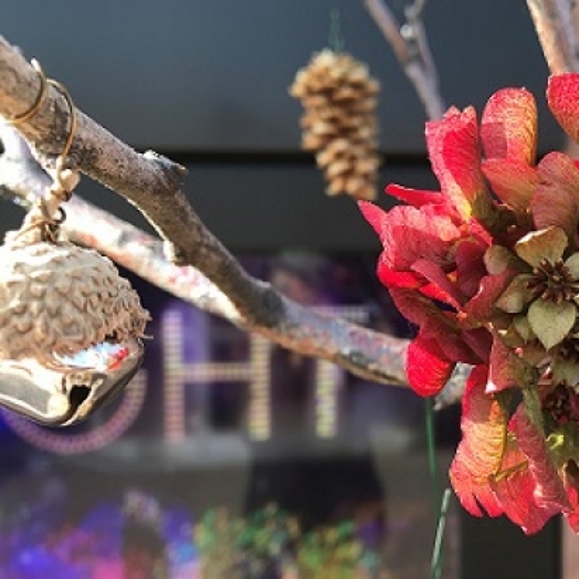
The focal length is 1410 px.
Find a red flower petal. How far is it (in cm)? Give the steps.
Position in the image: (479, 447)
Endpoints: (476, 516), (482, 366)
Apparent span = √((482 - 476)² + (516 - 366)²) = 150 px
True span ≈ 3.2 cm
Depth = focal length × true span / apparent span = 1410 × 3.2 / 150 = 30.1 cm
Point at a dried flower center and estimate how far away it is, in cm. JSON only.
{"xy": [552, 282], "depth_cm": 28.6}
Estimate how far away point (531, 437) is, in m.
0.28
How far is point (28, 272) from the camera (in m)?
0.30
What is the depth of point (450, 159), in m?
0.29
